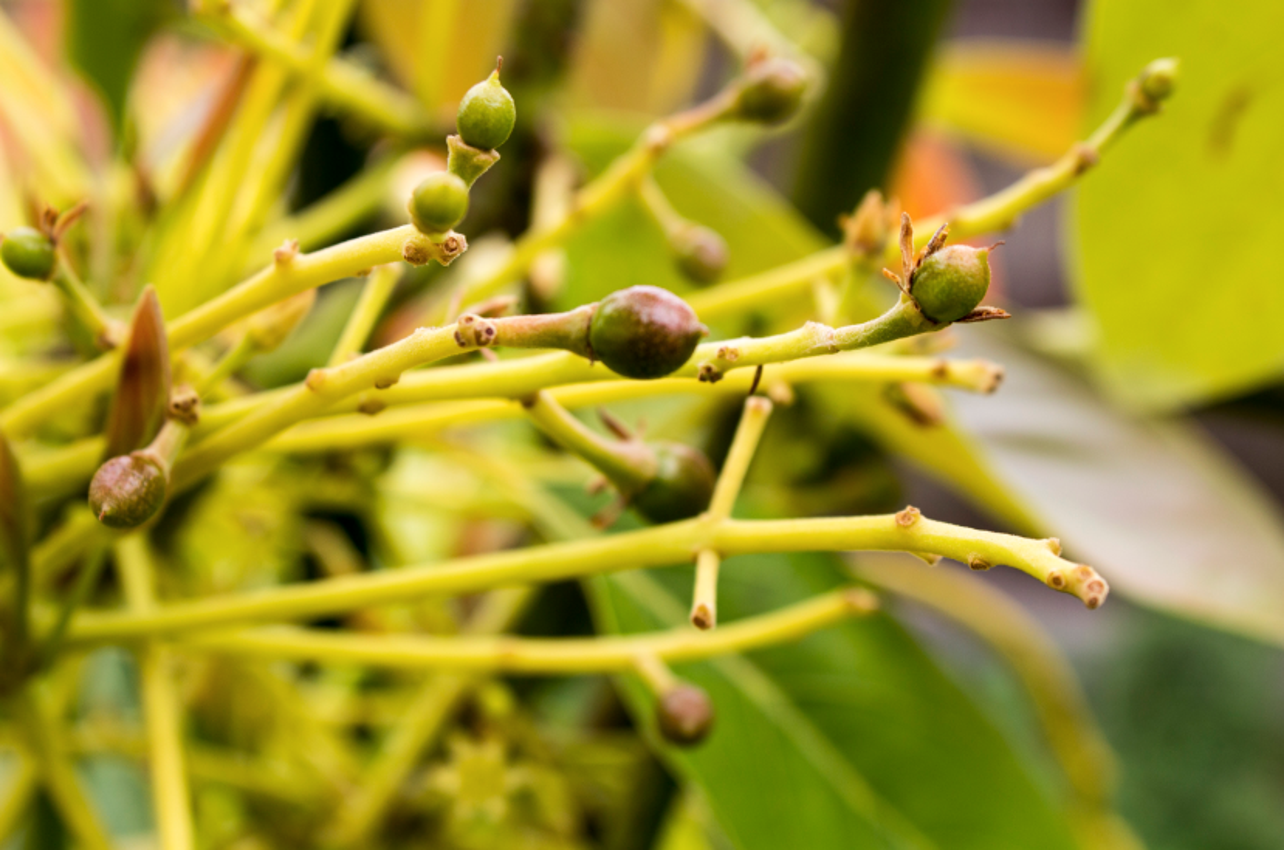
The estimated width of the pointed bud at 140,380 is 4 mm.
Measured along its longest side, the pointed bud at 140,380 is about 14 mm.
The object referred to as the green plant stalk at 587,561 is roughly 92 mm long.
